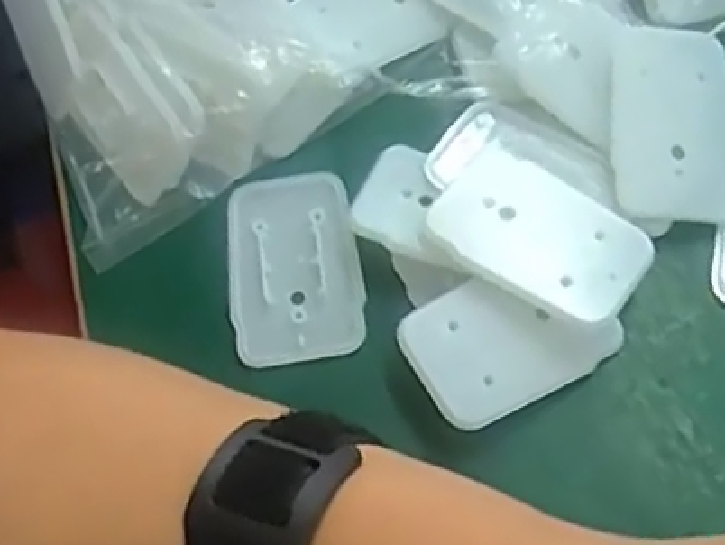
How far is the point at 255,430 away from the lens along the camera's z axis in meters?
0.26

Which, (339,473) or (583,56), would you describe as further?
(583,56)

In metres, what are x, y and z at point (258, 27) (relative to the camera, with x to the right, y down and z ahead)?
(-0.035, -0.083, 0.345)

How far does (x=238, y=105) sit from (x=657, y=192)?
144mm

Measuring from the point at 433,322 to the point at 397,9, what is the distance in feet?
0.42

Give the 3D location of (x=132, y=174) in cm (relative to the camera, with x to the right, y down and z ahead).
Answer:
(-8.1, -3.5, 36.0)

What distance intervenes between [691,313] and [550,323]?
48 mm

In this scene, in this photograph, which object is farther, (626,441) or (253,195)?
(253,195)

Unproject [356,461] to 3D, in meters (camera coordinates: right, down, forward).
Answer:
(-0.001, 0.045, 0.248)

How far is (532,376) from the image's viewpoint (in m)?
0.32

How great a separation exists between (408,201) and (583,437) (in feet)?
0.32

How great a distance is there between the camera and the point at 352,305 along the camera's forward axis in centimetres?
34.1

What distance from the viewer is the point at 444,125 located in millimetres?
356

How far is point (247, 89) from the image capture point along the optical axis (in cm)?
35.1

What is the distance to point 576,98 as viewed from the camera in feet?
1.12

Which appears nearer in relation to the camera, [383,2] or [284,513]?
[284,513]

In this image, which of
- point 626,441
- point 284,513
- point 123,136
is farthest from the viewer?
point 123,136

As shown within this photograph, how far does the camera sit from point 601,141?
0.34m

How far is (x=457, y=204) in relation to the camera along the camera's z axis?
1.082ft

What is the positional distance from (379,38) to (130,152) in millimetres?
99

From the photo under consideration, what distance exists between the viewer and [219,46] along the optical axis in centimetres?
34.8

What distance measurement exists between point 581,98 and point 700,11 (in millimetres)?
59

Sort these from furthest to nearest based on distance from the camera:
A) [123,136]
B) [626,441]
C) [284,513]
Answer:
1. [123,136]
2. [626,441]
3. [284,513]
